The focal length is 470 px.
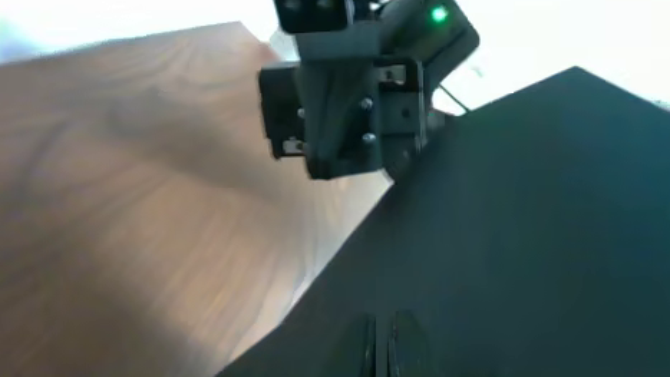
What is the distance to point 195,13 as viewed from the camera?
0.763 m

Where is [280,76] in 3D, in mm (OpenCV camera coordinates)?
(-33, -69, 288)

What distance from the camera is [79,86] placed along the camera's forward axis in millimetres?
482

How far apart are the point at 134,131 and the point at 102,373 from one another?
0.259 m

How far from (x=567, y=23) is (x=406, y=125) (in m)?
3.121

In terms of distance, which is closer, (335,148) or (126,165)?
(335,148)

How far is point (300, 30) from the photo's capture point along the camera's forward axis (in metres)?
0.271

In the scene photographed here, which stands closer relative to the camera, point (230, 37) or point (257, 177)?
point (257, 177)

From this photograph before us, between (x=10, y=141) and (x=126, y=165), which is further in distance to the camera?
(x=126, y=165)

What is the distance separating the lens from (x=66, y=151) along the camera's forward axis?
41.7cm

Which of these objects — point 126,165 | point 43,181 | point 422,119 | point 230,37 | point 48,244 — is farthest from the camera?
point 230,37

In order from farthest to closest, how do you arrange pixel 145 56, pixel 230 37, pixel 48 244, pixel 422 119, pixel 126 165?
pixel 230 37 → pixel 145 56 → pixel 126 165 → pixel 48 244 → pixel 422 119

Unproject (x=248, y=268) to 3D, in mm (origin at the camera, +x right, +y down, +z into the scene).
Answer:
(-86, 82, 493)

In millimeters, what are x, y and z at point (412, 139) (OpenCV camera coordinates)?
(50, -31, 291)

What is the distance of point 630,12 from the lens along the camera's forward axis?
9.207 feet

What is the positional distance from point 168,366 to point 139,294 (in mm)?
60

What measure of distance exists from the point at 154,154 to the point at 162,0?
0.269 m

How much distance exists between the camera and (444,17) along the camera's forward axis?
0.324m

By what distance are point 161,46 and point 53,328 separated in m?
0.449

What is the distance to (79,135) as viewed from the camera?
0.441 meters

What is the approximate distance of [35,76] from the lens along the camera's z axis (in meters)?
0.447

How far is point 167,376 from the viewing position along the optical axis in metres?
0.352

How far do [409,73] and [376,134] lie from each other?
0.043 meters
